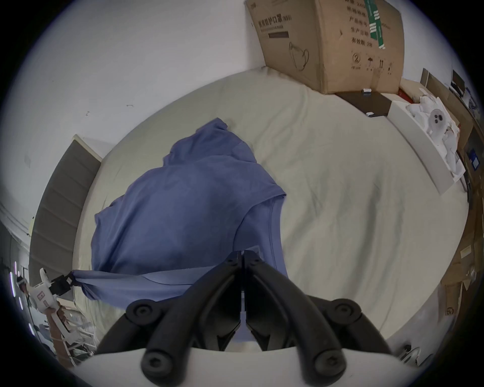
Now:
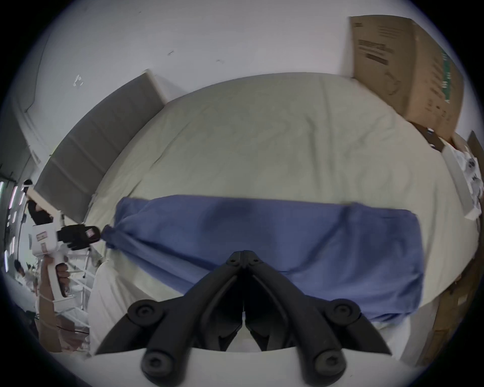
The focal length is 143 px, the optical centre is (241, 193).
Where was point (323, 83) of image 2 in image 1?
[220, 92]
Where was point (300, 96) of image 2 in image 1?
[183, 131]
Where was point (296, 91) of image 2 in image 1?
[184, 122]
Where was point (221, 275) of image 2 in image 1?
on the gripper
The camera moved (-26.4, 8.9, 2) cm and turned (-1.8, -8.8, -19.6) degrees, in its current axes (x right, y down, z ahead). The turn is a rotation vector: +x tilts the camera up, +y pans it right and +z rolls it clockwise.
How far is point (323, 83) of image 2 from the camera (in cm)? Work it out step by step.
Match in image 1: (220, 92)
Lens distortion: too large to triangulate
Depth ≈ 50.1 cm
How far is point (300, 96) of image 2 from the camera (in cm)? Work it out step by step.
Match in image 1: (183, 131)
Lens distortion: too large to triangulate
Depth ≈ 42.5 cm
